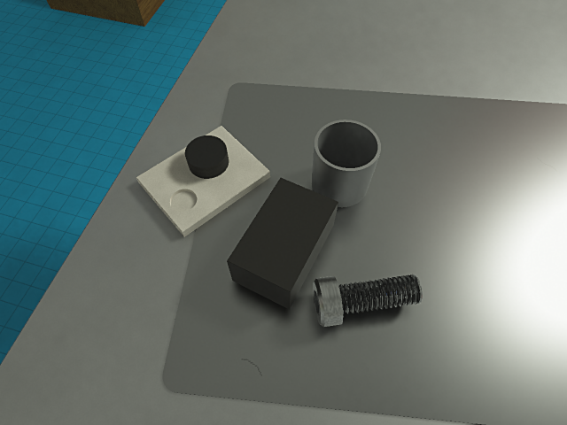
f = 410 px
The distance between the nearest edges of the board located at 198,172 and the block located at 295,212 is 2.4 cm.
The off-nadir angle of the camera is 31°.
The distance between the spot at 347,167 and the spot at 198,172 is 12.0 cm.
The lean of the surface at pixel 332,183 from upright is 1°.
